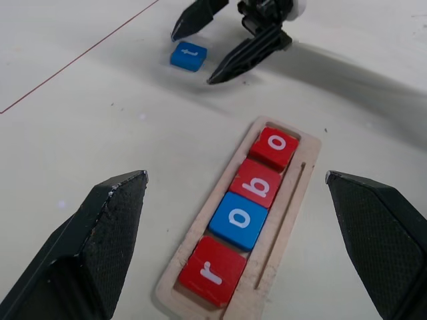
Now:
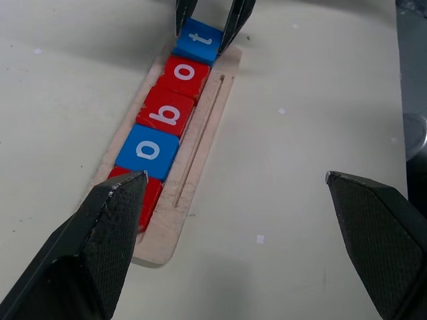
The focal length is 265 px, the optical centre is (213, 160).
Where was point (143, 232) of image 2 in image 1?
[223, 309]
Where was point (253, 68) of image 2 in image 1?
[331, 159]
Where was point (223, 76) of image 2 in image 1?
[304, 163]
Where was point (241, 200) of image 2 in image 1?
[319, 293]
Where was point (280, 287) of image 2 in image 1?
out of view
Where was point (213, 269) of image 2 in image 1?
out of view
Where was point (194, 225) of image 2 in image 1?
[273, 312]
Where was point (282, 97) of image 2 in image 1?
hidden
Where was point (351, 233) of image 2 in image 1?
on the gripper
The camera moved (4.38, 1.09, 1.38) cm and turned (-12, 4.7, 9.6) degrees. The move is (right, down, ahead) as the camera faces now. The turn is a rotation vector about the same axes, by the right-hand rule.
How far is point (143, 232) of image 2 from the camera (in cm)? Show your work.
Same point in image 1: (223, 309)
Lens distortion: small
Corrected for the turn = (223, 309) rotated by (12, -4.7, -9.6) degrees = (219, 241)
Shift in x = 219 - 143 = 76 px
Pixels from centre = 219 - 213 = 6 px
Depth = (focal length × move right - pixels from centre × move ahead) / shift = (265 × 4.38 - 6 × 1.38) / 76 = (1160.7 - 8.28) / 76 = 1152.42 / 76 = 15.2 cm
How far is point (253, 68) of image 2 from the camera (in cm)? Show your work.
Same point in image 1: (331, 159)
Lens distortion: small
Corrected for the turn = (331, 159) rotated by (12, -4.7, -9.6) degrees = (303, 86)
Shift in x = 303 - 253 = 50 px
Pixels from centre = 303 - 213 = 90 px
Depth = (focal length × move right - pixels from centre × move ahead) / shift = (265 × 4.38 - 90 × 1.38) / 50 = (1160.7 - 124.2) / 50 = 1036.5 / 50 = 20.7 cm
